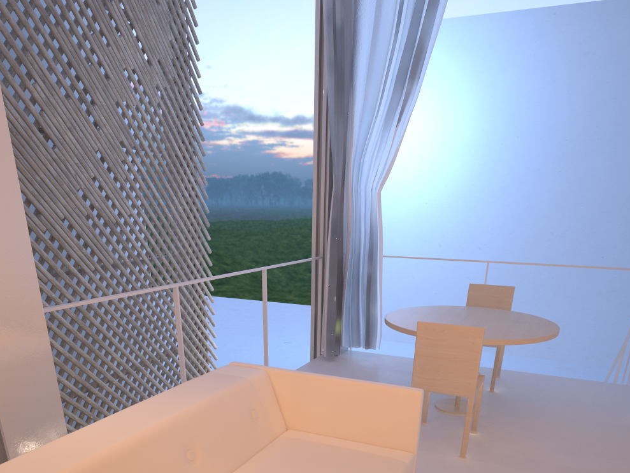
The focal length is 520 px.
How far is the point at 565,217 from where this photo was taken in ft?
26.2

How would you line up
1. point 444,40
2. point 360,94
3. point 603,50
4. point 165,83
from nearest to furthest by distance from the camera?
1. point 360,94
2. point 165,83
3. point 603,50
4. point 444,40

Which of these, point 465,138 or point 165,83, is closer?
point 165,83

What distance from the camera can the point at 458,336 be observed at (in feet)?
4.98

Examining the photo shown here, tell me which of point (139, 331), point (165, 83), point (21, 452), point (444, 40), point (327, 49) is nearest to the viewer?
point (21, 452)

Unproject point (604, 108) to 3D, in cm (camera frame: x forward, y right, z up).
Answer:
(785, 371, 150)

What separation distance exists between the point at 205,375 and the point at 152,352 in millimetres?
3301

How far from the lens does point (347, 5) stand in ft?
8.42

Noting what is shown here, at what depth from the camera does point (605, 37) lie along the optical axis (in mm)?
7884

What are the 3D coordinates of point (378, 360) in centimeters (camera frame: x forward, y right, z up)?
(264, 33, -59)

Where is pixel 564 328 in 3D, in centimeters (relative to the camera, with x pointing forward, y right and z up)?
(795, 374, -131)

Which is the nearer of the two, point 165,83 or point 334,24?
point 334,24

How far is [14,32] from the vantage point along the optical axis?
331 centimetres

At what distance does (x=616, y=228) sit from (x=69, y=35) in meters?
6.94

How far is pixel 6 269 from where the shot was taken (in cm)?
106

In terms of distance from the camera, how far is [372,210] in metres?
2.62

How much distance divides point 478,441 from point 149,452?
120 cm

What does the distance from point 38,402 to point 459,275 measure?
26.4 feet

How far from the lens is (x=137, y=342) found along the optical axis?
13.1ft

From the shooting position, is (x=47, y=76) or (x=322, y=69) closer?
(x=322, y=69)

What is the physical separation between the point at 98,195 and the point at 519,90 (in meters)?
6.34

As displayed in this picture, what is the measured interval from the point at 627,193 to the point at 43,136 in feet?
23.3

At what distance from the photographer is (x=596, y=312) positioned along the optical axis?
7.79 metres
